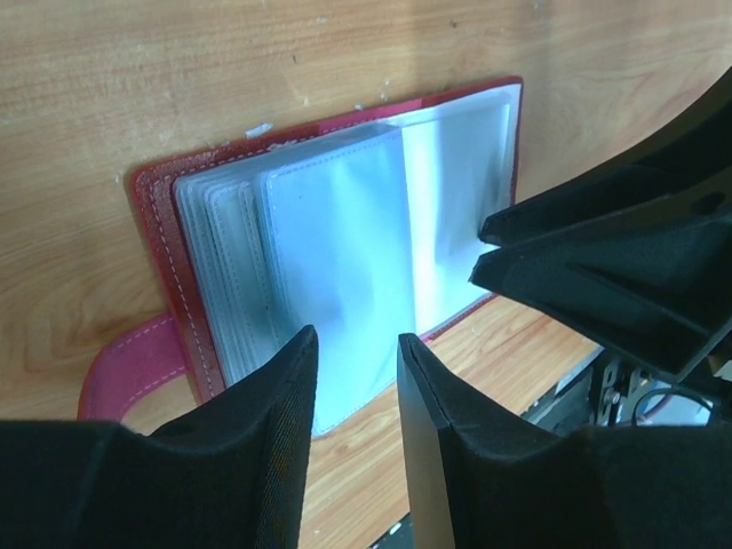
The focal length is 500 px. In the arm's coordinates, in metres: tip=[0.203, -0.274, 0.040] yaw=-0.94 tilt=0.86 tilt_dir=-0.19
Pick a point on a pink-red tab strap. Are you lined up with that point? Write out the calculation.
Pink-red tab strap: at (124, 371)
Spot straight below the gripper: (322, 321)
Offset right in the picture: about -0.060 m
Offset up in the picture: about -0.004 m
Picture right, in the arm's axes = (cos(yaw), sin(yaw)) = (cos(-0.94), sin(-0.94)) = (0.590, -0.808)
Picture up, in the arm's axes = (-sin(yaw), cos(yaw)) = (0.808, 0.590)
Move = offset right * picture right + offset up * picture up = -0.060 * (0.590, -0.808) + (-0.004) * (0.808, 0.590) = (-0.039, 0.046) m
New position = tip + move = (0.203, -0.274) + (-0.039, 0.046) = (0.164, -0.228) m
Length of the move = sqrt((-0.039)^2 + 0.046^2) = 0.060 m
Lined up (within 0.02 m)? 0.060 >= 0.02, so no
